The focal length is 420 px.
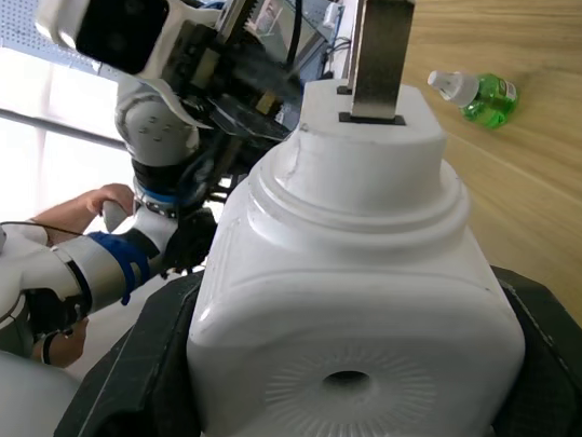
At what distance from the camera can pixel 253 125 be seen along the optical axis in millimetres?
224

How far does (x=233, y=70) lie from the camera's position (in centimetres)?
21.6

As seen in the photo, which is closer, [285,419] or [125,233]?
[285,419]

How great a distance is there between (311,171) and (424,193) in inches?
0.70

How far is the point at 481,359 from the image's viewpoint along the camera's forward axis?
0.065 metres

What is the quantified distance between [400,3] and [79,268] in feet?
1.082

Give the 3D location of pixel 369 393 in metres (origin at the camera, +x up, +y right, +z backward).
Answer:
(-0.032, 0.014, -0.075)

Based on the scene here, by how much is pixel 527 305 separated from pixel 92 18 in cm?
19.7

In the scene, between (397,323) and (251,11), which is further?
(251,11)

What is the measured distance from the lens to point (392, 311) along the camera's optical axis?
0.061 metres

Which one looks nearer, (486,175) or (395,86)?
(395,86)

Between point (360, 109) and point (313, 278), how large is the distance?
0.028 meters

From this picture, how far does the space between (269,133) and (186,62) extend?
5.3cm

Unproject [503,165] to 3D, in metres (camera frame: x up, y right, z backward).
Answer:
(0.047, 0.191, -0.374)

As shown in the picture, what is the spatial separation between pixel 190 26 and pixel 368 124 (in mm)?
174

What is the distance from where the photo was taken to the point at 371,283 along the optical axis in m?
0.061

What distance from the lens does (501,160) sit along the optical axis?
1.240 ft

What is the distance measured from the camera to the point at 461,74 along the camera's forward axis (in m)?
0.369

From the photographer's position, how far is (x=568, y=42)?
34.4 cm

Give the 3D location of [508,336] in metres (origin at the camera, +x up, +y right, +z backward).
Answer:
(-0.018, 0.033, -0.063)

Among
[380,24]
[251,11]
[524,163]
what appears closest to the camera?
[380,24]

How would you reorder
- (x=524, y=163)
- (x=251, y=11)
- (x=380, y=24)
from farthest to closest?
1. (x=524, y=163)
2. (x=251, y=11)
3. (x=380, y=24)

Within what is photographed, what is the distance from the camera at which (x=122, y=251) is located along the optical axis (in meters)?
0.354
